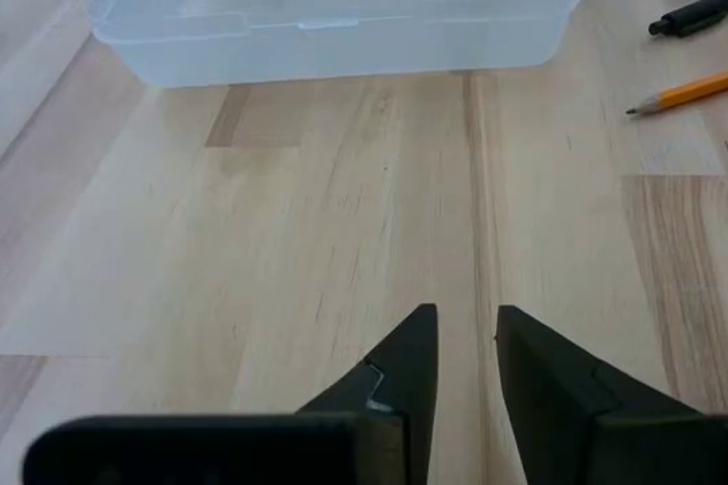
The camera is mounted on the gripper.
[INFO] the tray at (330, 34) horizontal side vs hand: left
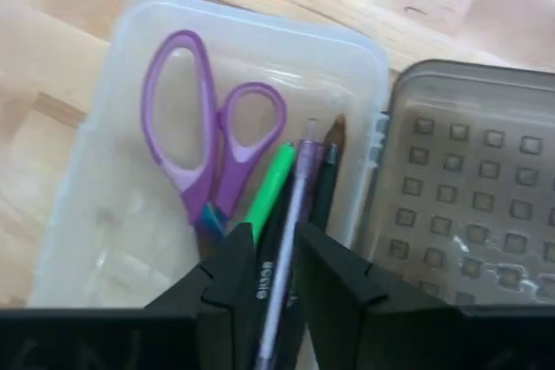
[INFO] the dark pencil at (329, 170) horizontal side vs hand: right
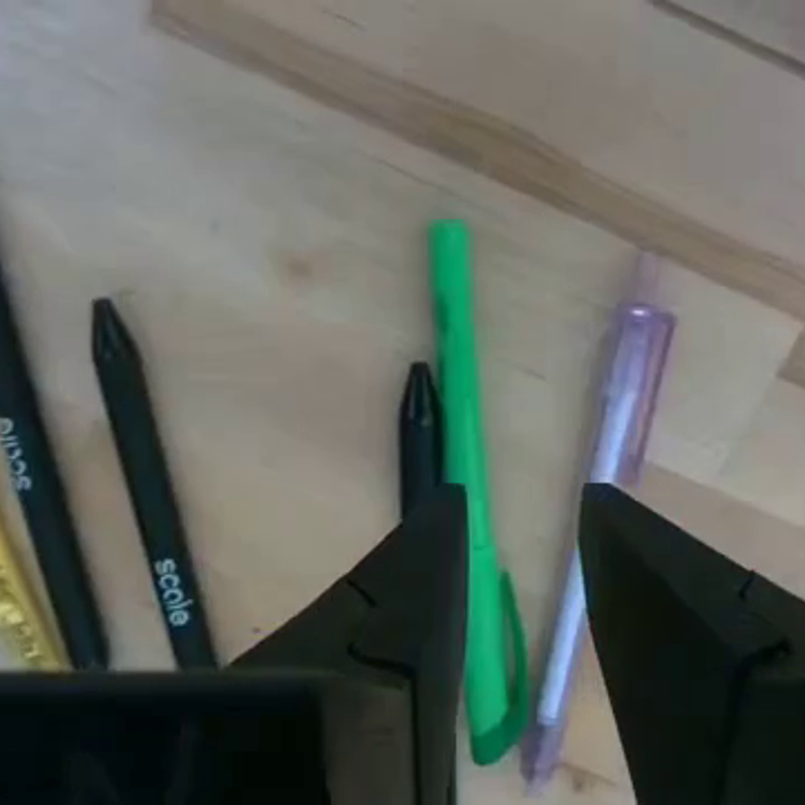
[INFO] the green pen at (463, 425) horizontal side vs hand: left
